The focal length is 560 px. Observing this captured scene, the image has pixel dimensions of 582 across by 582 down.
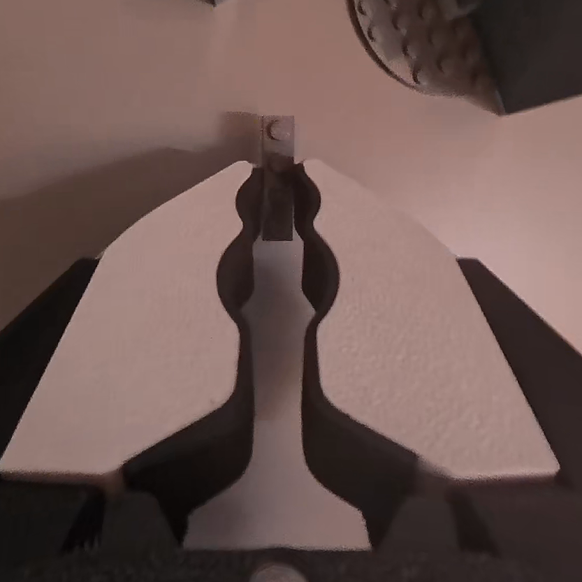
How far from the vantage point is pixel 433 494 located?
67mm

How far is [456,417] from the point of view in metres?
0.073

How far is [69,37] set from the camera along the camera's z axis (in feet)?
0.478

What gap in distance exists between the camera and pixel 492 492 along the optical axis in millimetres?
67

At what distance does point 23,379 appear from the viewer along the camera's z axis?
76mm

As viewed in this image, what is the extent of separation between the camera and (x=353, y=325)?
8.5cm

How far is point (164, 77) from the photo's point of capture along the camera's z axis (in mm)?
151

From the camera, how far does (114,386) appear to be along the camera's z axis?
7.6 centimetres

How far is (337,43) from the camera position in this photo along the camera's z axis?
0.156 m
